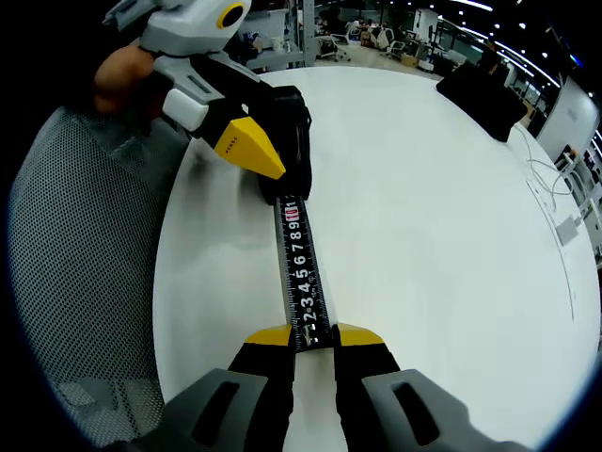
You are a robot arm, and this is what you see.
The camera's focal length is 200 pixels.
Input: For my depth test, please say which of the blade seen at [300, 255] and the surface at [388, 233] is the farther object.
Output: The surface at [388, 233].
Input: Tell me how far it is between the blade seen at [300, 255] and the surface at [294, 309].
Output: 0.036 metres.
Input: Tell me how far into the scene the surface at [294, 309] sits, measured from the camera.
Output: 0.115 metres.
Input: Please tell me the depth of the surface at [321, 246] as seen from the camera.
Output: 0.154 metres.
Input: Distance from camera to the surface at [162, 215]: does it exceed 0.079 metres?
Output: Yes.
